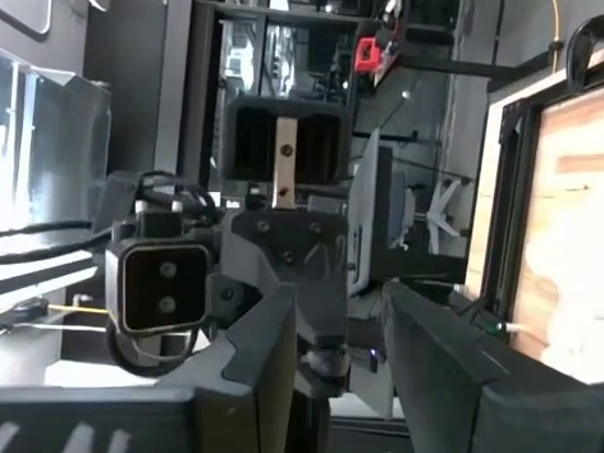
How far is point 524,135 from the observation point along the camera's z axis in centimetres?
60.9

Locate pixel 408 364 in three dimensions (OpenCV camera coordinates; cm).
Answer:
(2.2, 2.8, 8.4)

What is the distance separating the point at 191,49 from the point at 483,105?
2.442 meters

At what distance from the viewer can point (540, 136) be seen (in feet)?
1.941

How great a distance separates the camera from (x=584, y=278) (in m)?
0.408

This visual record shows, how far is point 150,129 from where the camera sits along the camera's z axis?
3550 mm

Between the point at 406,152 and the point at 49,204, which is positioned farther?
the point at 406,152

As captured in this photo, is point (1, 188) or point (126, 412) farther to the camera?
point (1, 188)

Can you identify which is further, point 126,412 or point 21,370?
point 21,370

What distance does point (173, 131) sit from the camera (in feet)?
11.681

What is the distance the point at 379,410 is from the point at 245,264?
1.051 m

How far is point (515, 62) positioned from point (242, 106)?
2929mm

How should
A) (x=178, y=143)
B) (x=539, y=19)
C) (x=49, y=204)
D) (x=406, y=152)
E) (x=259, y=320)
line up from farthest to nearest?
(x=406, y=152) > (x=178, y=143) > (x=49, y=204) > (x=539, y=19) > (x=259, y=320)

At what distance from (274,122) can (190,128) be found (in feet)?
12.031

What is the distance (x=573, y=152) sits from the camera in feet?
1.671

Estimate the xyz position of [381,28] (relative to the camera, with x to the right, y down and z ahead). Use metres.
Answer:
(0.471, -1.166, 2.451)

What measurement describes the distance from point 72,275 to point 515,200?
2.348m

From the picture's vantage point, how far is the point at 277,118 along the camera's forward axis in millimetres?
212

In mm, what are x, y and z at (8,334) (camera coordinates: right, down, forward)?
(-2083, 767, 2937)

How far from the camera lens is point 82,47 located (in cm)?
329.4

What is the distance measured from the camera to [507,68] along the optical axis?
2.506 meters

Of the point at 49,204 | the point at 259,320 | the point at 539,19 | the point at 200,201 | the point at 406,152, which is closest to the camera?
the point at 259,320

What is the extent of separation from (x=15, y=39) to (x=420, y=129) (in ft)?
10.523
